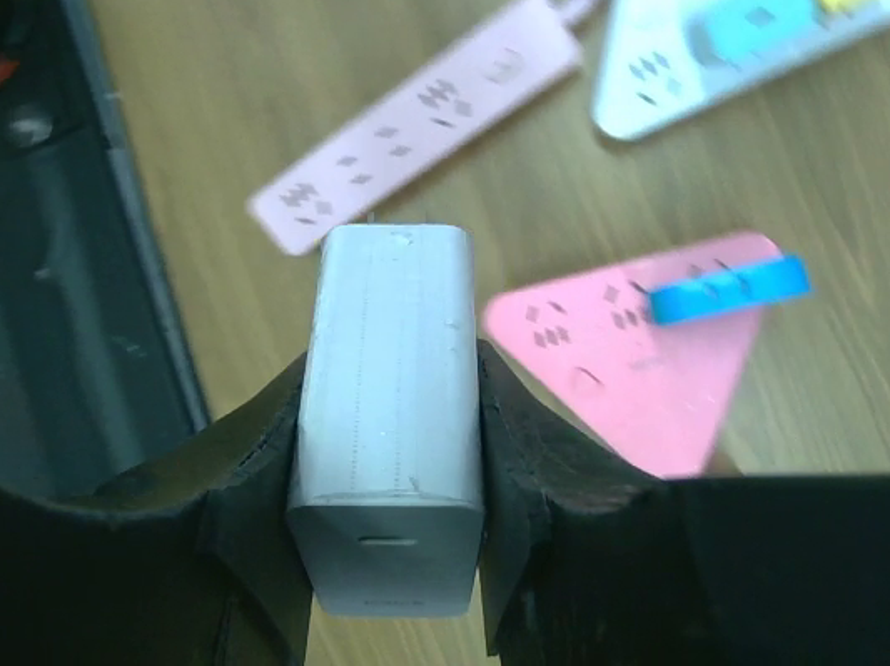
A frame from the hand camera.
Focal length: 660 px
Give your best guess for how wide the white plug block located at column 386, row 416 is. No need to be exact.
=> About 29 millimetres, judging by the image.
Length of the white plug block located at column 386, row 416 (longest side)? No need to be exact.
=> That's around 74 millimetres.
